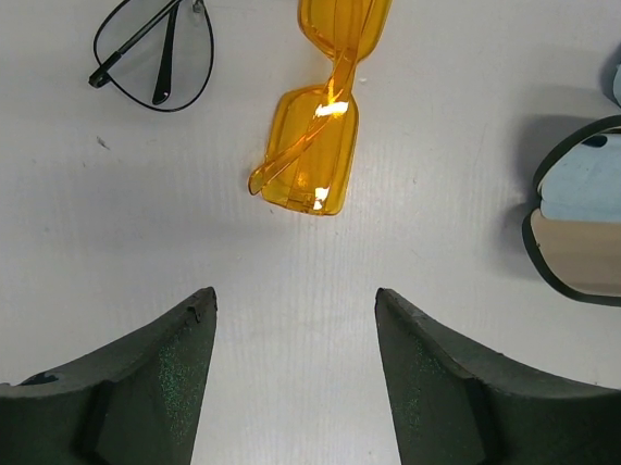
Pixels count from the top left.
> What is the distance between the camera and the table at 58,220 (m)?
0.206
> From this vantage point, how far off is the cloth at 600,187 (m)?
0.257
> The orange sunglasses at 313,153 — depth (m)?
0.216
> How far away from the viewer does the spot at 436,280 sit (m)?
0.254
> Report the depth value at the spot at 470,211. In m, please.
0.251
> Give me the depth of the spot at 29,199. In m, please.
0.202
